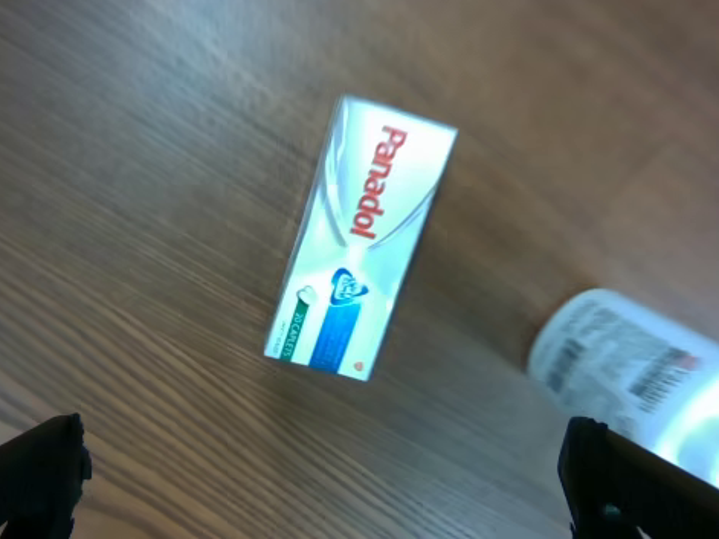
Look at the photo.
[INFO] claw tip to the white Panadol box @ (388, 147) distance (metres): 0.14
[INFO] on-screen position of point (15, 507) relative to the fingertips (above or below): below
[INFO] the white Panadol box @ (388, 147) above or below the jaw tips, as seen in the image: above
